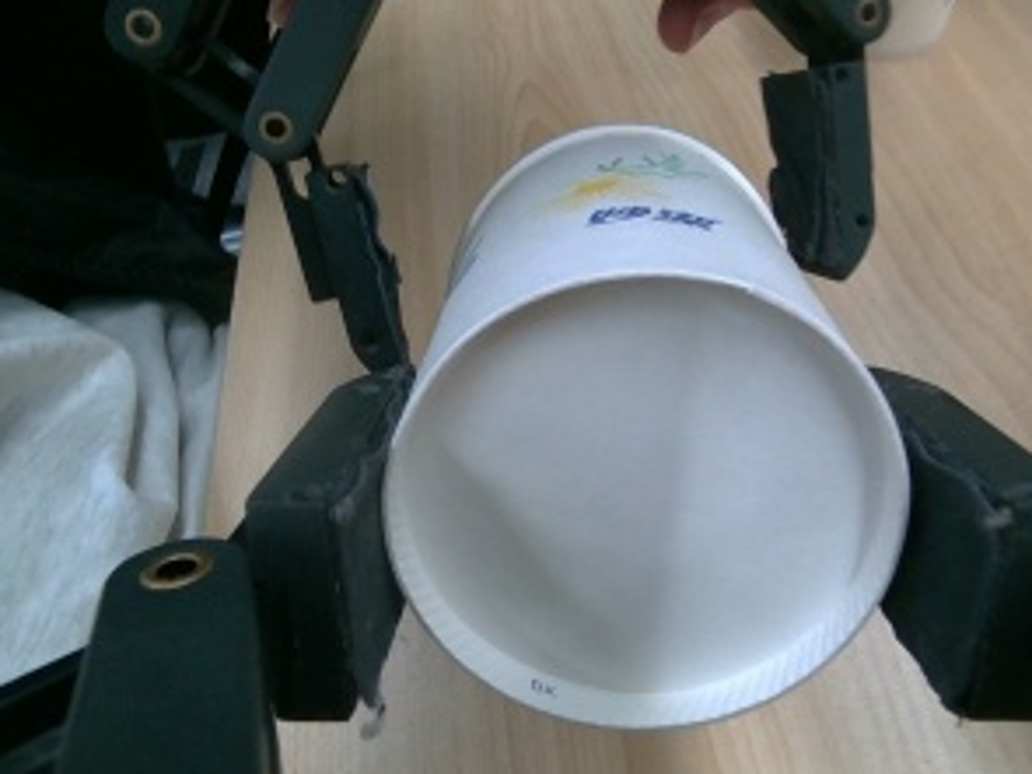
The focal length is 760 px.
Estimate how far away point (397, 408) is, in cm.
9.0
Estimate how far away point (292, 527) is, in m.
0.07
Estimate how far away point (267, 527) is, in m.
0.07
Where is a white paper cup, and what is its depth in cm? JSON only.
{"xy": [648, 485], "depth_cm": 7.7}
